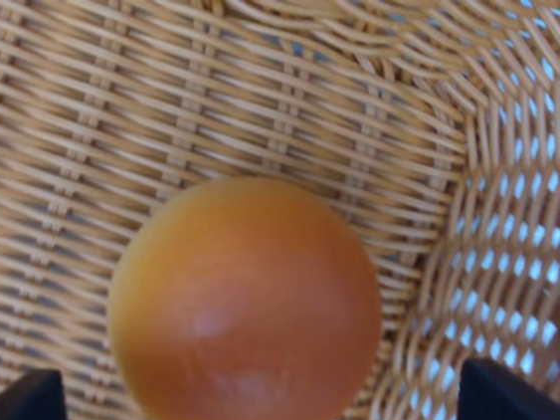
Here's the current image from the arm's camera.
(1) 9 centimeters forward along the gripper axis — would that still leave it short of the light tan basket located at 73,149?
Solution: No
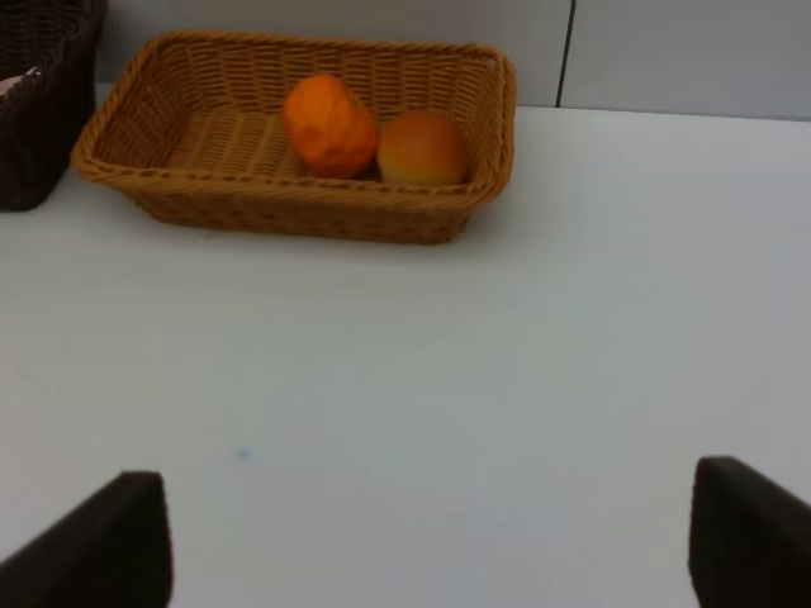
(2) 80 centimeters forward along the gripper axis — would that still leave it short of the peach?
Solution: No
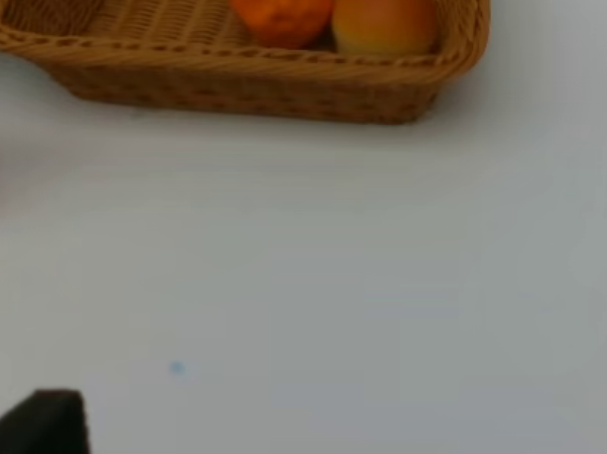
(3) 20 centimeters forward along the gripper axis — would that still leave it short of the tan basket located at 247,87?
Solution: Yes
